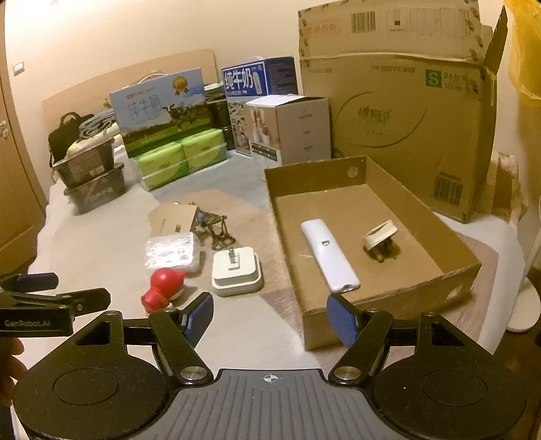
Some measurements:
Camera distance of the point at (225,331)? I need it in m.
Approx. 0.276m
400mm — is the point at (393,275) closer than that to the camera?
Yes
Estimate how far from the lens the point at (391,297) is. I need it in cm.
Approx. 21.2cm
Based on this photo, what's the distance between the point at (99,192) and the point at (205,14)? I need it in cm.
Approx. 174.8cm
